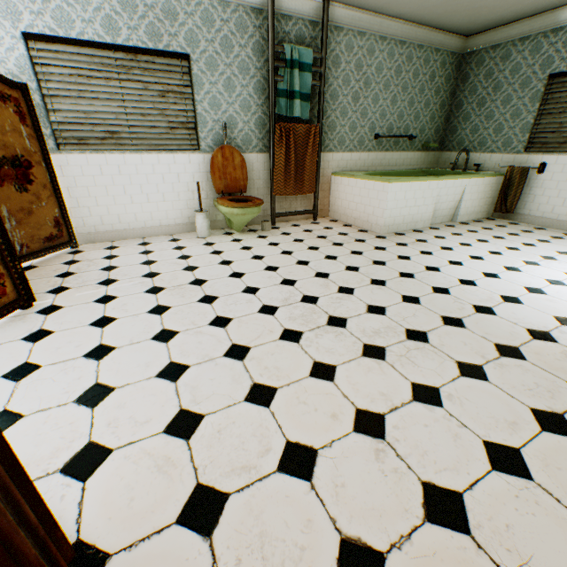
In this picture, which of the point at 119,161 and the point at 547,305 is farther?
the point at 119,161

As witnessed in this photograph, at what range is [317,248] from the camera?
3.90 meters

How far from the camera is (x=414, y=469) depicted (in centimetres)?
121

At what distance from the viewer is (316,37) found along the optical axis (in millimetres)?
4363

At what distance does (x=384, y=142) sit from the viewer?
223 inches

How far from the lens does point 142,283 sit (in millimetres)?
2855

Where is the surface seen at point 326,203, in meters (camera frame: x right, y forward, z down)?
(0.85, 5.60, -1.58)

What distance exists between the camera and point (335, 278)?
299 centimetres

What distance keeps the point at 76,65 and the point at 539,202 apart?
728cm

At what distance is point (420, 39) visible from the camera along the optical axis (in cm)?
511

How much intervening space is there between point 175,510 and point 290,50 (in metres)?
5.17

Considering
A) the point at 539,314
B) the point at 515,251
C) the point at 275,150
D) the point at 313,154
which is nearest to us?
the point at 539,314

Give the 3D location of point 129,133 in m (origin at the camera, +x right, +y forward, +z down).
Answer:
(-2.07, 3.81, -2.02)

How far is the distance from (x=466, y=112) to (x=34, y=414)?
787cm

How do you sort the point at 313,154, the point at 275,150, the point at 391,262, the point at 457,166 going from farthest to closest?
the point at 457,166 → the point at 313,154 → the point at 275,150 → the point at 391,262

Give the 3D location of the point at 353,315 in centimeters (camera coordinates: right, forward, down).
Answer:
(57, 232, 27)

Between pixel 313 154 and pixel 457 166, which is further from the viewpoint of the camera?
pixel 457 166

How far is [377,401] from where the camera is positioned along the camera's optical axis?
5.03 ft

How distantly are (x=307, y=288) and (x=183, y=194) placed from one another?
276 centimetres

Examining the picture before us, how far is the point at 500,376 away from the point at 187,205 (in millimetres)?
4307

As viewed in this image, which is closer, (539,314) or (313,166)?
(539,314)

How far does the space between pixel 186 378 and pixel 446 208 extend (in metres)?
5.31

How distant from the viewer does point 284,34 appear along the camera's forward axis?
416 cm
